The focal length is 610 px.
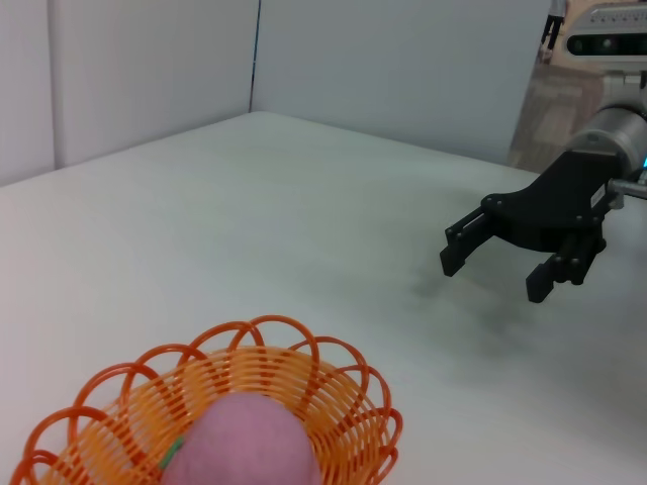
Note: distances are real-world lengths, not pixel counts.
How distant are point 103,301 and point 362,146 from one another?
0.464m

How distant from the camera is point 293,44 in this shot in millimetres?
821

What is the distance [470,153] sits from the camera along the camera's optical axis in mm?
796

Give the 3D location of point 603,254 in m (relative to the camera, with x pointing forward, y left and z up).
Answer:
(0.558, -0.257, -0.008)

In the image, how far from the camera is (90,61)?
0.559 meters

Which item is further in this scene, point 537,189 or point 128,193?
point 128,193

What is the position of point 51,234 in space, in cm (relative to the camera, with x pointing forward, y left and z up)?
(44.8, 19.1, 0.7)

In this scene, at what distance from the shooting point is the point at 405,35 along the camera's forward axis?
771 millimetres

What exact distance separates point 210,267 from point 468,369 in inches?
7.40

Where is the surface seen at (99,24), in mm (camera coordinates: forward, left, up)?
(556, 194, 197)

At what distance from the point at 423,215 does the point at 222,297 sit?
0.826 ft

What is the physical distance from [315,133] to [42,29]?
365mm

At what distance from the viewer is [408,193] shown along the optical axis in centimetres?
63.5

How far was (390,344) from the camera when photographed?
0.380 metres

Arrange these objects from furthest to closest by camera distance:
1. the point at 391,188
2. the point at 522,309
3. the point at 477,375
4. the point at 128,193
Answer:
the point at 391,188, the point at 128,193, the point at 522,309, the point at 477,375

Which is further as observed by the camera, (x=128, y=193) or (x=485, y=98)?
(x=485, y=98)

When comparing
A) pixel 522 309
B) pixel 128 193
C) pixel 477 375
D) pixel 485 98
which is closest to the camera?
pixel 477 375

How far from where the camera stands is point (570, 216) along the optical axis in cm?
36.8

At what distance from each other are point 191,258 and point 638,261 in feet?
1.289

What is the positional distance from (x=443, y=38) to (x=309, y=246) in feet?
1.322

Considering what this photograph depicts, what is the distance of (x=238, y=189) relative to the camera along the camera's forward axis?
0.578 metres

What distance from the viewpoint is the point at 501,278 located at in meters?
0.485

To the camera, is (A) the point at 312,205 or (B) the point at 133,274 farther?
(A) the point at 312,205
